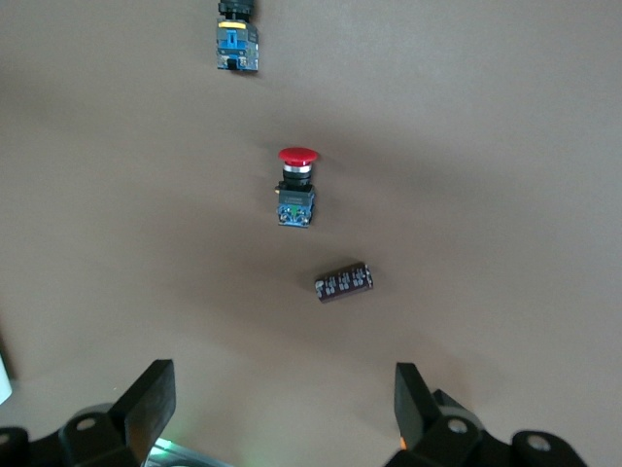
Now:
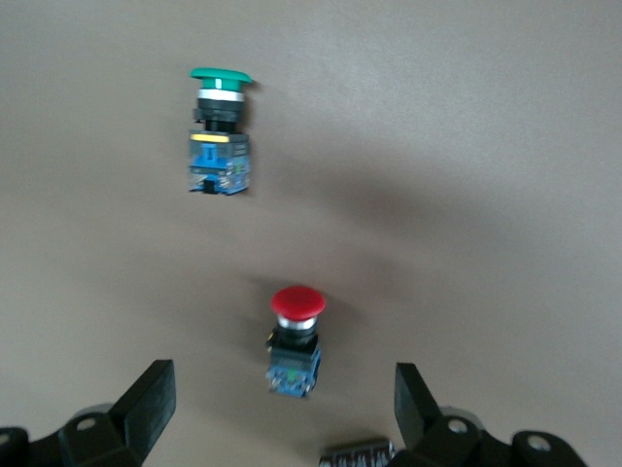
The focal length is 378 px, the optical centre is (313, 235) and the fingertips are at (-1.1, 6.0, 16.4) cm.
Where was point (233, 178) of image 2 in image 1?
[249, 59]
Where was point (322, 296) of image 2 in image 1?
[316, 152]
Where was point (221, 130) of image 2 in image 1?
[239, 19]
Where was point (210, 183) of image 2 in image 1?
[232, 61]
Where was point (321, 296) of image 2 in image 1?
[315, 152]
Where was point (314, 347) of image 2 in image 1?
[310, 189]
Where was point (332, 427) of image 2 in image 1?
[325, 257]
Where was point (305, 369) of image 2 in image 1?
[305, 204]
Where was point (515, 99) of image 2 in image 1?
out of view
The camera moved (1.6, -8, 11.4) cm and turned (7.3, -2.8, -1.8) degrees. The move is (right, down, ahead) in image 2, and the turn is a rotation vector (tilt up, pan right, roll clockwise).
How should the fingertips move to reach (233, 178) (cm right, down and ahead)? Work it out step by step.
Same point in image 1: (249, 59)
Lens distortion: small
With the camera's turn undone = (249, 59) rotated by (-7.3, 2.8, 1.8) degrees = (275, 114)
Shift in y = 114 - 178 = -64 px
Pixels from centre = 114 - 235 = -121 px
Depth = (focal length · move down - pixels from centre · move ahead) / shift = (378 · (-8) - (-121) · 11.4) / (-64) = (-3024 - (-1379.4)) / (-64) = -1644.6 / (-64) = 25.7 cm
Right of the camera = (x - centre x) · depth / focal length = (233 - 313) · 25.7 / 378 = -5.4 cm
Down from the camera = (y - centre y) · depth / focal length = (178 - 235) · 25.7 / 378 = -3.9 cm
Offset = (right, down, depth) - fingertips = (-5.4, -3.9, 25.7) - (-1.1, 6.0, 16.4) = (-4.3, -9.9, 9.3) cm
Between the fingers? no
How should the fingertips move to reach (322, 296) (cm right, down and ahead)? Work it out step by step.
Same point in image 1: (316, 152)
Lens distortion: small
With the camera's turn undone = (316, 152) rotated by (-7.3, 2.8, 1.8) degrees = (336, 202)
Shift in y = 202 - 296 = -94 px
Pixels from centre = 202 - 235 = -33 px
Depth = (focal length · move down - pixels from centre · move ahead) / shift = (378 · (-8) - (-33) · 11.4) / (-94) = (-3024 - (-376.2)) / (-94) = -2647.8 / (-94) = 28.2 cm
Right of the camera = (x - centre x) · depth / focal length = (322 - 313) · 28.2 / 378 = 0.7 cm
Down from the camera = (y - centre y) · depth / focal length = (296 - 235) · 28.2 / 378 = 4.6 cm
Offset = (right, down, depth) - fingertips = (0.7, 4.6, 28.2) - (-1.1, 6.0, 16.4) = (1.8, -1.4, 11.8) cm
Between the fingers? no
